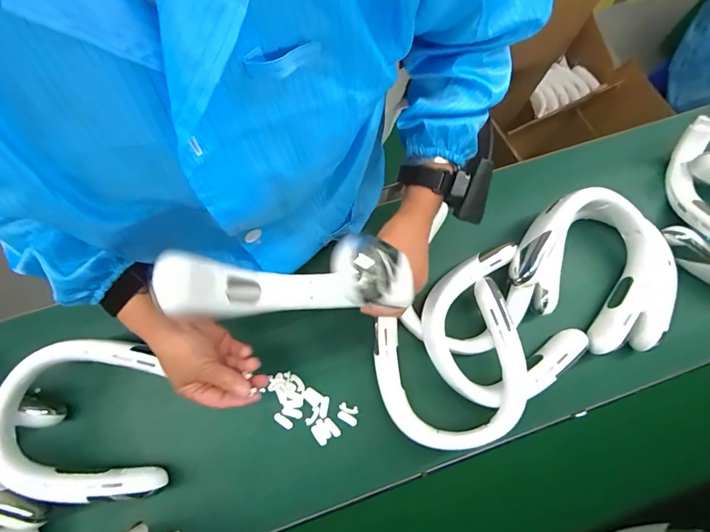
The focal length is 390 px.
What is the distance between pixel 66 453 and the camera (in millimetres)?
512

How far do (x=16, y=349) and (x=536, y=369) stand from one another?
774 millimetres

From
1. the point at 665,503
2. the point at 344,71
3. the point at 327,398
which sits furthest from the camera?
the point at 665,503

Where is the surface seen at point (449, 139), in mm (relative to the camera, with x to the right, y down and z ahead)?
(99, -132, 403)

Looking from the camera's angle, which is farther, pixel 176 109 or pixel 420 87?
pixel 420 87

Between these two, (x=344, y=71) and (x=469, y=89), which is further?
(x=469, y=89)

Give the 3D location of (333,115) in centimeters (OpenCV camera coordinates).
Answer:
(-1.5, -10.2, 26.2)

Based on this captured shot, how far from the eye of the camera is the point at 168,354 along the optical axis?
403mm

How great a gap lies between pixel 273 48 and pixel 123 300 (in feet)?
1.00

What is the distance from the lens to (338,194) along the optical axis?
17.00 inches

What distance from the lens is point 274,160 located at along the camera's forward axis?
0.909 feet

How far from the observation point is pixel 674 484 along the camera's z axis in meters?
0.74

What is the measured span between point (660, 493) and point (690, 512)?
4.7 centimetres

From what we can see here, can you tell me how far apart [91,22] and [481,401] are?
1.669ft

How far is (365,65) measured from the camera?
0.757 feet

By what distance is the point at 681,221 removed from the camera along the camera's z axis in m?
0.58

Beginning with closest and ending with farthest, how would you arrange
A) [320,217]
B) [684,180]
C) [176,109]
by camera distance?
[176,109] < [320,217] < [684,180]

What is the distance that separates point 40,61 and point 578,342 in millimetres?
596

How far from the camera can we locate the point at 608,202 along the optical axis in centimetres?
54.0

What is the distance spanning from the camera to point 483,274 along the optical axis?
532 millimetres

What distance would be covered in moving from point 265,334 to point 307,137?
1.272 ft

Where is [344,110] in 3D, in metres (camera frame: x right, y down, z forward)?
(-0.007, -0.105, 0.261)

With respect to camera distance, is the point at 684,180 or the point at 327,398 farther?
the point at 684,180
